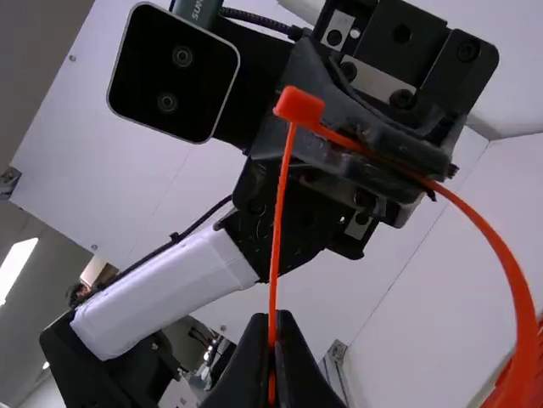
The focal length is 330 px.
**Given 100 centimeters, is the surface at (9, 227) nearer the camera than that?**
no

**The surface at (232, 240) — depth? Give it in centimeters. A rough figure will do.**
23 centimeters

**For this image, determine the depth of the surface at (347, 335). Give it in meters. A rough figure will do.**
0.85 meters

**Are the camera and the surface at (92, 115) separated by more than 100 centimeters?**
no

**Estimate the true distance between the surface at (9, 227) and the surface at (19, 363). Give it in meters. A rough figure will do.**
1.47 meters

